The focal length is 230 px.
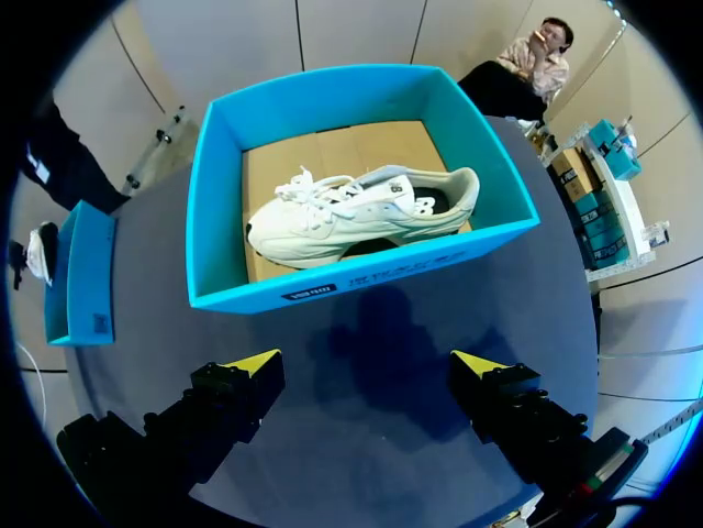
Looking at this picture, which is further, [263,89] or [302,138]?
[302,138]

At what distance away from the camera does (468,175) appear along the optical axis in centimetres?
22.6

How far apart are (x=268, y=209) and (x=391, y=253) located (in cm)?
17.5

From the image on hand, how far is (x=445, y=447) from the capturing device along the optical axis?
10.80 inches

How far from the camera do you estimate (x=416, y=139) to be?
376 millimetres

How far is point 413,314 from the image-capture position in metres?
0.32

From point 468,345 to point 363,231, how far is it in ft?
0.75

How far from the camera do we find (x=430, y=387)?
0.970 ft

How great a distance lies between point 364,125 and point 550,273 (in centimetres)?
45.9

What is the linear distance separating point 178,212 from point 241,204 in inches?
6.10

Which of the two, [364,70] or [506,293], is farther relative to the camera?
[506,293]

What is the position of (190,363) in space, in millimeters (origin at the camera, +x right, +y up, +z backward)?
(-286, -151, -272)

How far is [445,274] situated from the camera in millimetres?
332

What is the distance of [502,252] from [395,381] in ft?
0.89

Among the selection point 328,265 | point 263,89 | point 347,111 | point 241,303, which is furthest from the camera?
point 347,111

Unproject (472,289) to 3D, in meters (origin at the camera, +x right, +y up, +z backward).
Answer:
(0.163, -0.030, -0.330)

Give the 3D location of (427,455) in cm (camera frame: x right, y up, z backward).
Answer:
(9.6, -29.3, -27.0)

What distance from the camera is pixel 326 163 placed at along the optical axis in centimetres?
35.0

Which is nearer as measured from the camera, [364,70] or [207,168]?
[207,168]

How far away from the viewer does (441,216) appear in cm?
24.4

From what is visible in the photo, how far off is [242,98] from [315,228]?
0.24m

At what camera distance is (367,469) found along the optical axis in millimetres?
260

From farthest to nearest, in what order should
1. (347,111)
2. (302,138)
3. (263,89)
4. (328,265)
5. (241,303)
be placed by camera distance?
(302,138), (347,111), (263,89), (241,303), (328,265)
